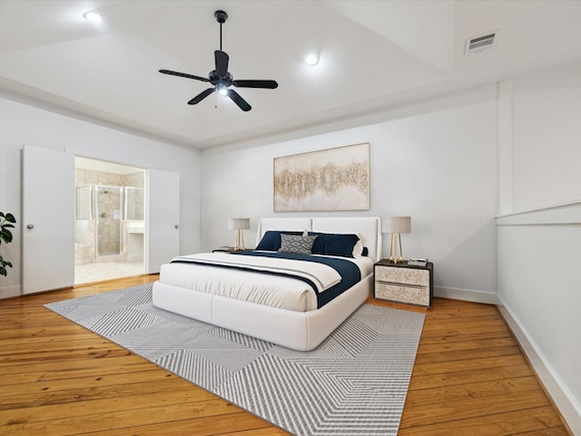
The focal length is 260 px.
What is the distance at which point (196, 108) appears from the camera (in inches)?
185

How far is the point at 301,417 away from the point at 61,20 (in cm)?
406

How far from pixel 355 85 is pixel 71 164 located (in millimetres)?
4316

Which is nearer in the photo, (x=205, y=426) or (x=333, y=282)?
(x=205, y=426)

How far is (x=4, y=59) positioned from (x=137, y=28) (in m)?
1.51

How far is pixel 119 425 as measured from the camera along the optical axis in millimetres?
1266

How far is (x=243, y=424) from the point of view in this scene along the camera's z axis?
50.8 inches

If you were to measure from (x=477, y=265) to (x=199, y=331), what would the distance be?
3.31 m

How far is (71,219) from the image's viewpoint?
12.9 ft

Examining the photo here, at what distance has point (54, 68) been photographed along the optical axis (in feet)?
10.7

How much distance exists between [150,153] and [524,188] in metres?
5.78

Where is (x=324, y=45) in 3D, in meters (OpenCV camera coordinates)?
(0.41, -2.12, 3.23)

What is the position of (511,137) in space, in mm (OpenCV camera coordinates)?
(2583, -946, 3113)

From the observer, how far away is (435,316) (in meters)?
2.80

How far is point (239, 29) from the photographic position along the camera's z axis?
10.4 feet

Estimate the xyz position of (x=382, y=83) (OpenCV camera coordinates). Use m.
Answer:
(1.18, -1.74, 3.41)

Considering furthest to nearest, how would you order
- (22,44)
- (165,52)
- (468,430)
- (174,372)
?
(165,52), (22,44), (174,372), (468,430)

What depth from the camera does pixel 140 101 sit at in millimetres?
4119

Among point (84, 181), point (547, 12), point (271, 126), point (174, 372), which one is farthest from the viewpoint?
point (84, 181)

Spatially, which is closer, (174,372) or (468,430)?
(468,430)

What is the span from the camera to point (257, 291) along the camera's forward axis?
2.21 m

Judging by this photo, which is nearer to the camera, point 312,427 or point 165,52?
point 312,427

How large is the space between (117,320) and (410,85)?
4243 millimetres
